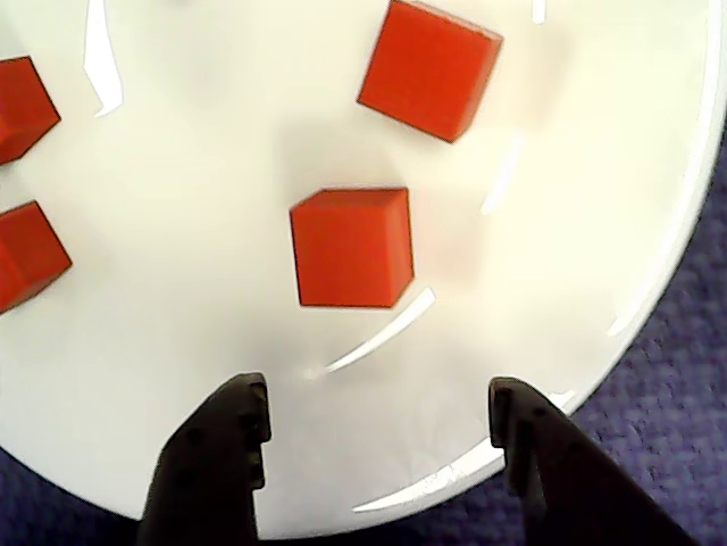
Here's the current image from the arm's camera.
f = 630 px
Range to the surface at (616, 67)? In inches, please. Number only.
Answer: 5.3
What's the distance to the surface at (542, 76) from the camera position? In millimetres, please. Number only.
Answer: 138
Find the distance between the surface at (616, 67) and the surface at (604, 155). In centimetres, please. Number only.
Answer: 2.2
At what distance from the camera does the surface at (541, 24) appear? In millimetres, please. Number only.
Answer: 136
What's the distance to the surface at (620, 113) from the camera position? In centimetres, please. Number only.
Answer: 13.6
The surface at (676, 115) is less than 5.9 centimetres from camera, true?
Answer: no
